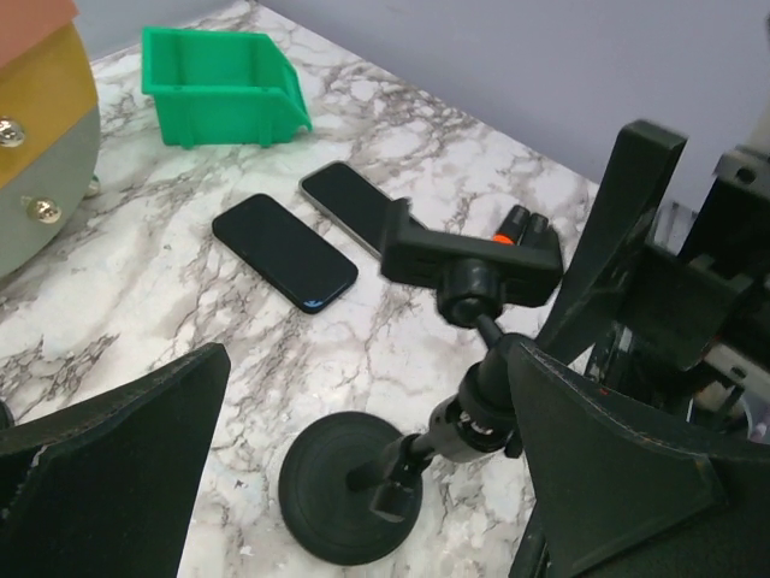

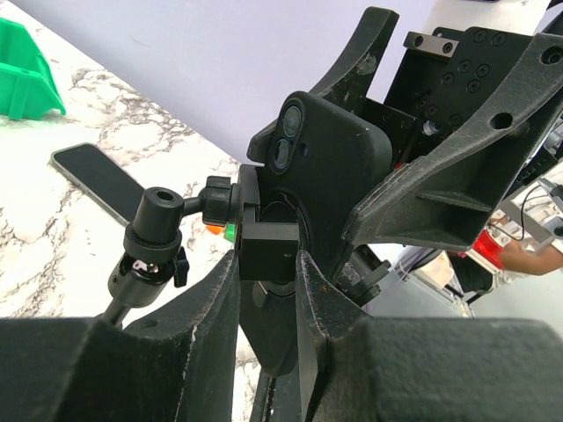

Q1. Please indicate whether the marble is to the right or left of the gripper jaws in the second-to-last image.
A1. Left.

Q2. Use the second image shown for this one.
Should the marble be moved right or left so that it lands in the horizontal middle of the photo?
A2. Right.

